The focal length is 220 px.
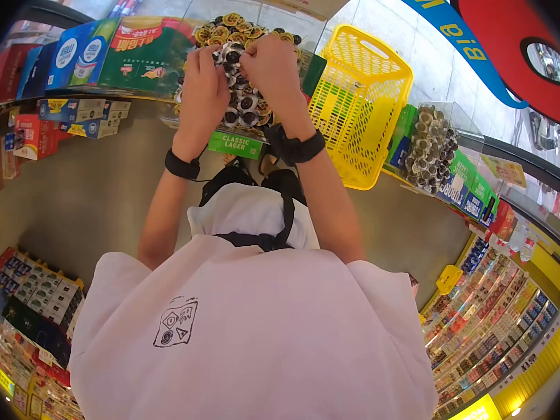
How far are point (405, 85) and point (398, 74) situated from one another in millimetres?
59

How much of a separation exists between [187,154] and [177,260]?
15.6 cm

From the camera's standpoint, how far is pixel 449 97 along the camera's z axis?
1.303 meters

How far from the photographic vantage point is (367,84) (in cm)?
68.5

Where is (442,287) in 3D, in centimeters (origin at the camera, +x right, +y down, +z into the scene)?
(213.1, 98.2, 209.1)

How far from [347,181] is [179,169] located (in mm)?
531

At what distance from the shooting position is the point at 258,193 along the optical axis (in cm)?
47.8

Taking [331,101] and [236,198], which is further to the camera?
[331,101]

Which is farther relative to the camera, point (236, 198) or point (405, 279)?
point (236, 198)

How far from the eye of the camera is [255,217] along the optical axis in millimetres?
415

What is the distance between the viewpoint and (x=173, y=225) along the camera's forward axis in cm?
34.2

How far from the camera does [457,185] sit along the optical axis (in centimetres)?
67.9

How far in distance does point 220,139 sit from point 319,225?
36.29 inches

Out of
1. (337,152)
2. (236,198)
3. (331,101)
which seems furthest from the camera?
(337,152)

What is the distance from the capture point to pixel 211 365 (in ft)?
0.464

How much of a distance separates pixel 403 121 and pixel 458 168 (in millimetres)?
373

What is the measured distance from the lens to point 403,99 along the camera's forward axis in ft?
1.739

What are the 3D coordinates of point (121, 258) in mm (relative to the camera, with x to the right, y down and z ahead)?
(-240, 70, 254)

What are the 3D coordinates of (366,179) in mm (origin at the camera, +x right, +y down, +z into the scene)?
(282, -101, 657)

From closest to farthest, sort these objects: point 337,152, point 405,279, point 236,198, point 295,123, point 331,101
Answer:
point 295,123, point 405,279, point 236,198, point 331,101, point 337,152

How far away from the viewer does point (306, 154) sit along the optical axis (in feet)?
0.910

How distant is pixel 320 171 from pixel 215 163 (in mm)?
1146
